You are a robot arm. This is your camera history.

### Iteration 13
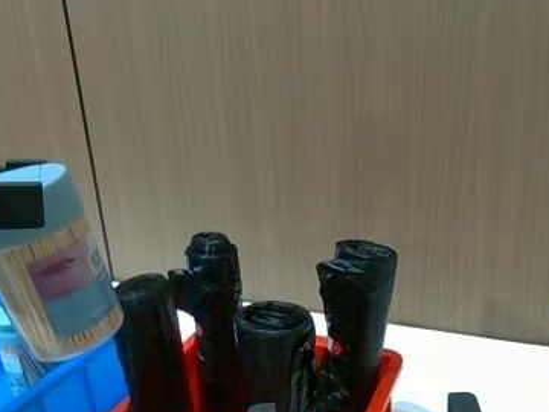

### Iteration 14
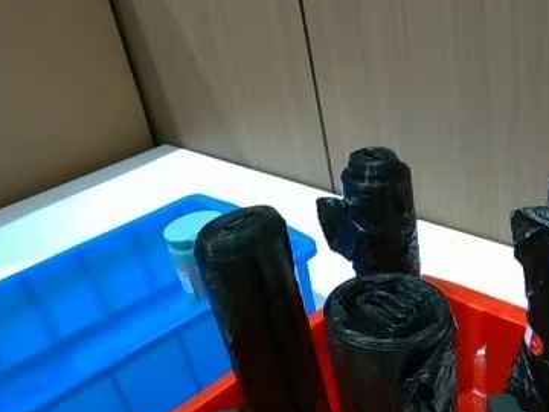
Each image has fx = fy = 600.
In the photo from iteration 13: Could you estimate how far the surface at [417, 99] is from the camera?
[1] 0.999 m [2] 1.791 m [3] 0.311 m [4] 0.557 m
4
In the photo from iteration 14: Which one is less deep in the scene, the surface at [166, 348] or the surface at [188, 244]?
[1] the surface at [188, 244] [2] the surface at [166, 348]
2
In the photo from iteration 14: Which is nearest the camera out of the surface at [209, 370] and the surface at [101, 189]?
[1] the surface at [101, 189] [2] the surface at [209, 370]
2
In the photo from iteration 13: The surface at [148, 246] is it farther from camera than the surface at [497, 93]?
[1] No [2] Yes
2
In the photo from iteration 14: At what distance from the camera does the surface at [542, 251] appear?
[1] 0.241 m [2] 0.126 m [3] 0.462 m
1
